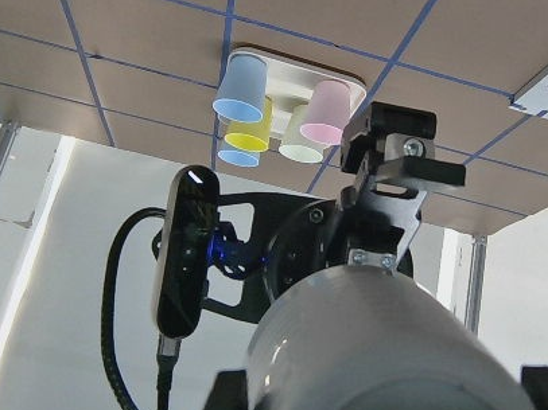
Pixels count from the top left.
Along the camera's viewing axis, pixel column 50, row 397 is 208.0 centimeters out.
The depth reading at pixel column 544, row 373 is 14.2 centimeters.
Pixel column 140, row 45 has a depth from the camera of 99.9 centimeters.
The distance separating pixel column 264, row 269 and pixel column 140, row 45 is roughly 77.3 centimeters.
